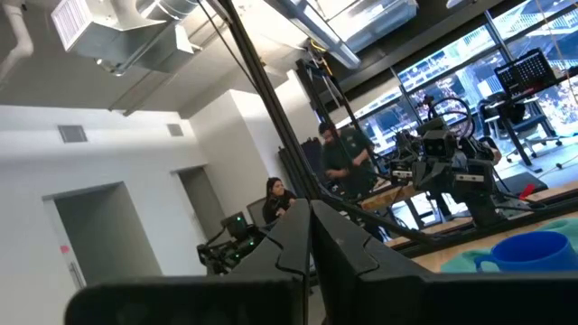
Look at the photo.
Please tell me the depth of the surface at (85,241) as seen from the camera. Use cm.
It's roughly 293.4 cm from the lens.
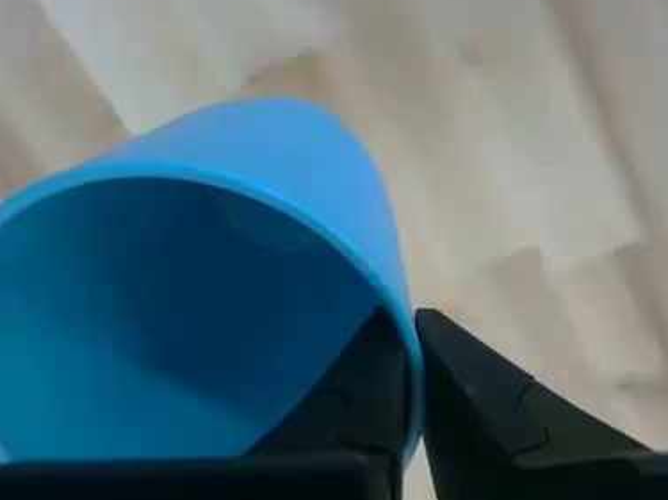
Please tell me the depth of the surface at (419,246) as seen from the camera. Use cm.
It's roughly 26.4 cm from the lens.
